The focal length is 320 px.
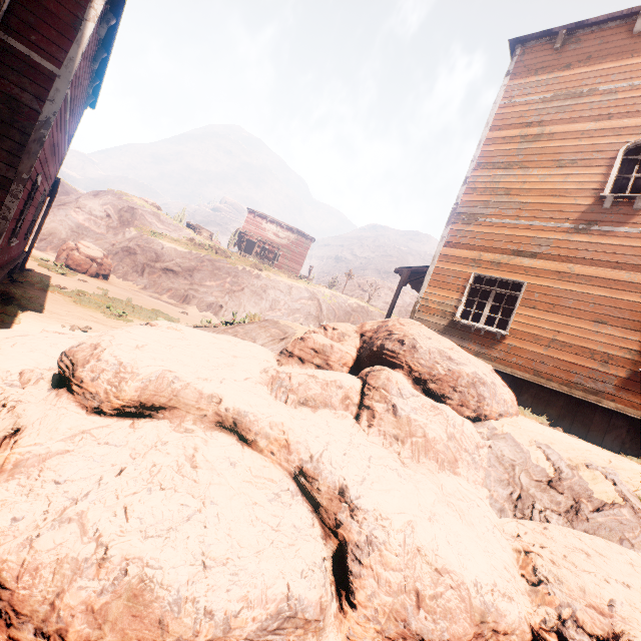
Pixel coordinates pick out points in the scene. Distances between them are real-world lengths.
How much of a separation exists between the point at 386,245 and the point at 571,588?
80581 millimetres

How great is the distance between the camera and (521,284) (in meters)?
8.65

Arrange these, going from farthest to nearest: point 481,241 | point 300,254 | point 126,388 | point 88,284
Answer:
point 300,254 → point 88,284 → point 481,241 → point 126,388

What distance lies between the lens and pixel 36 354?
12.5 ft

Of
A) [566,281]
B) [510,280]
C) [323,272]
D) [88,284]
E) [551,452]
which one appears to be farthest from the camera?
[323,272]

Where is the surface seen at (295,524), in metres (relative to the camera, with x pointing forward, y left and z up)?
(2.36, 0.18, -1.50)

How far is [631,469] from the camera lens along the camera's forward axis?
352 cm

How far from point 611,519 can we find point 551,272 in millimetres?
6974

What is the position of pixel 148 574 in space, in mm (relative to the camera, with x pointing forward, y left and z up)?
(1697, 910, -1345)

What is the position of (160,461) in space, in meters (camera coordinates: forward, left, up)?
(2.37, 1.18, -1.04)

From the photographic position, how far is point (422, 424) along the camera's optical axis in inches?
141

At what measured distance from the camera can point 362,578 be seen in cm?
210

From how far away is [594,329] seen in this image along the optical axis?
24.4 feet

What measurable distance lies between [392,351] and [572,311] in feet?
19.6

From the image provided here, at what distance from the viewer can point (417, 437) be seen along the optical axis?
137 inches

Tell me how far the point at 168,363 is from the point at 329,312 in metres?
26.8

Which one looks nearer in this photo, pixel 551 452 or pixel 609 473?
pixel 609 473

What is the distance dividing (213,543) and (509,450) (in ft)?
11.2

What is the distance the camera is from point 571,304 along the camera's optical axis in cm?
781

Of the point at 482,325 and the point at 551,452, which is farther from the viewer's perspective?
the point at 482,325

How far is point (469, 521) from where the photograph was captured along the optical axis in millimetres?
2840

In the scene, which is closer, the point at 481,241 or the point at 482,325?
the point at 482,325

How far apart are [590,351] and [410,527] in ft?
24.6
